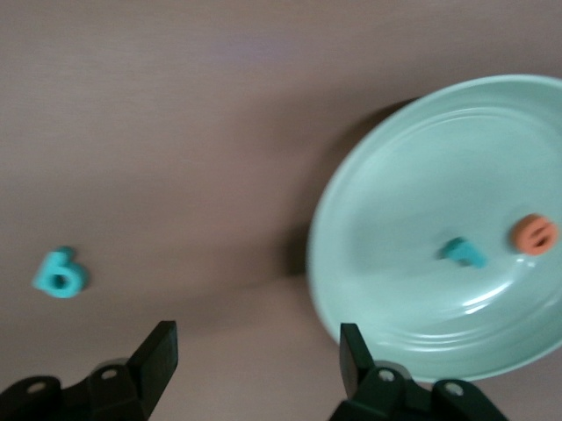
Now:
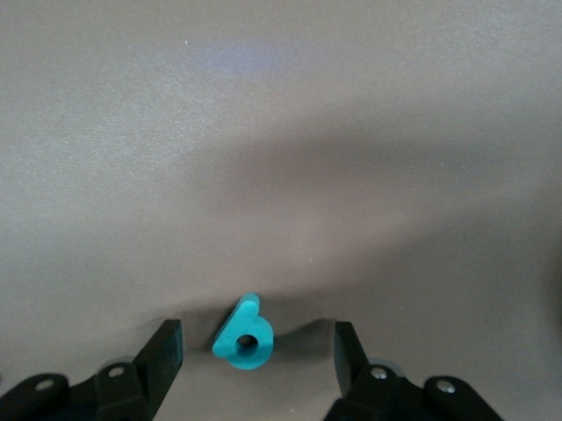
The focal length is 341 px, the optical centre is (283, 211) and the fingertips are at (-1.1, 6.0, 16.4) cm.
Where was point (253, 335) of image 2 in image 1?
[62, 275]
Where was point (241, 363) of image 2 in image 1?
[55, 293]
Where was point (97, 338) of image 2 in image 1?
out of view
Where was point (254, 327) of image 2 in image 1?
[63, 269]
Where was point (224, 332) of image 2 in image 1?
[39, 272]
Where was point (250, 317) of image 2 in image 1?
[56, 263]
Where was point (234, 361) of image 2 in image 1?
[48, 291]
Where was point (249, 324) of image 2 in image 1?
[57, 268]
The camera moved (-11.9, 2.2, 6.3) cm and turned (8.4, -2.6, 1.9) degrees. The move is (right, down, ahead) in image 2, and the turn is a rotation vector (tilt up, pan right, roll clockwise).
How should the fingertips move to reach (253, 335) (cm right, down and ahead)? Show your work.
In image 1: (62, 275)
Lens distortion: small
With the camera's turn undone = (62, 275) rotated by (-8.4, 2.6, -1.9) degrees = (78, 333)
Disparity in x = 78 - 253 = -175 px
Pixels from centre = 78 - 283 = -205 px
Depth = (focal length × move right - pixels from centre × move ahead) / disparity = (341 × (-11.9) - (-205) × 6.3) / (-175) = (-4057.9 - (-1291.5)) / (-175) = -2766.4 / (-175) = 15.8 cm
Right of the camera = (x - centre x) × depth / focal length = (253 - 283) × 15.8 / 341 = -1.4 cm
Down from the camera = (y - centre y) × depth / focal length = (335 - 211) × 15.8 / 341 = 5.7 cm
Offset = (right, down, depth) - fingertips = (-1.4, 5.7, 15.8) - (-1.1, 6.0, 16.4) = (-0.3, -0.3, -0.6) cm
Is that point where the fingertips would close? yes
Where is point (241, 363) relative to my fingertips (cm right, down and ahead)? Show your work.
In image 1: (55, 293)
Lens distortion: small
With the camera's turn undone = (55, 293) rotated by (-8.4, 2.6, -1.9) degrees = (70, 353)
Disparity in x = 70 - 241 = -171 px
Pixels from centre = 70 - 283 = -213 px
Depth = (focal length × move right - pixels from centre × move ahead) / disparity = (341 × (-11.9) - (-213) × 6.3) / (-171) = (-4057.9 - (-1341.9)) / (-171) = -2716 / (-171) = 15.9 cm
Right of the camera = (x - centre x) × depth / focal length = (241 - 283) × 15.9 / 341 = -2.0 cm
Down from the camera = (y - centre y) × depth / focal length = (363 - 211) × 15.9 / 341 = 7.1 cm
Offset = (right, down, depth) - fingertips = (-2.0, 7.1, 15.9) - (-1.1, 6.0, 16.4) = (-0.9, 1.1, -0.5) cm
Is that point where the fingertips would close? maybe
